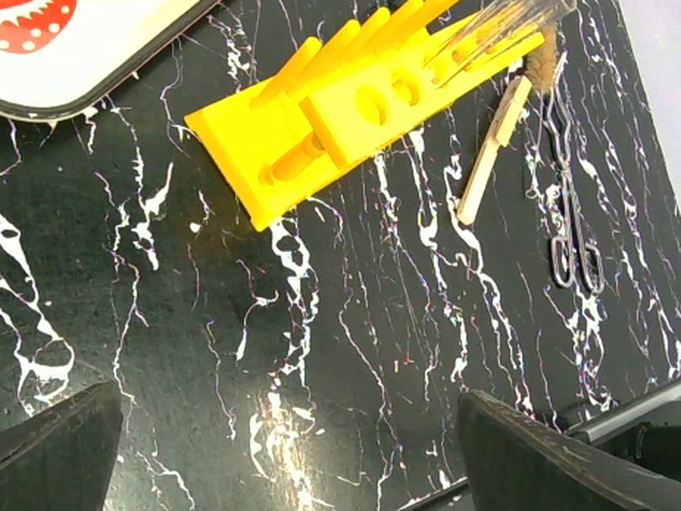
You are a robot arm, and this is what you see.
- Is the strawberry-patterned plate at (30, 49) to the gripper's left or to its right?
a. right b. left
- b. left
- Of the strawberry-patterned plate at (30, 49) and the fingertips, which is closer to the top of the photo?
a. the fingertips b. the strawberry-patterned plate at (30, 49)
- b. the strawberry-patterned plate at (30, 49)
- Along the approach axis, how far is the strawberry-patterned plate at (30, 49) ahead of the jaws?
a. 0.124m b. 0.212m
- b. 0.212m
